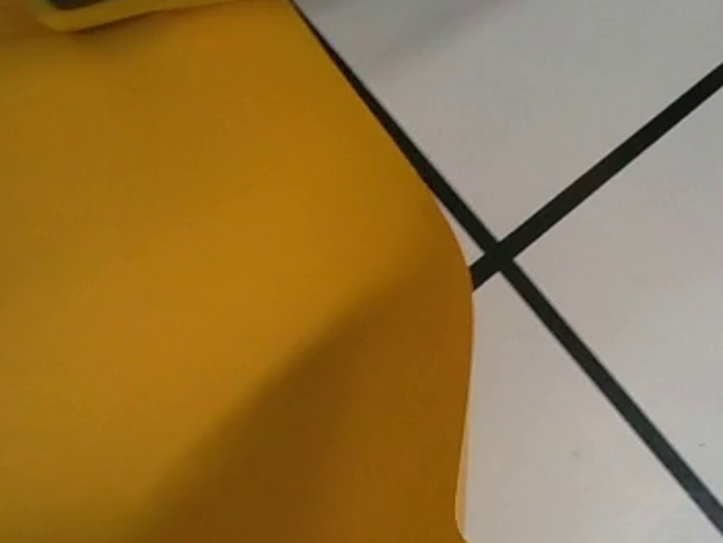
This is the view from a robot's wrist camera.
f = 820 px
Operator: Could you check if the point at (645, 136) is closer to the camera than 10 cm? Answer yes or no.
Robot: No
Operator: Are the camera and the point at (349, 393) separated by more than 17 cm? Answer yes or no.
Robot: No
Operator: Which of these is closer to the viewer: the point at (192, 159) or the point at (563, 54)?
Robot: The point at (192, 159)
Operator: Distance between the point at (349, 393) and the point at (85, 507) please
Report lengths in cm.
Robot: 4.2 cm
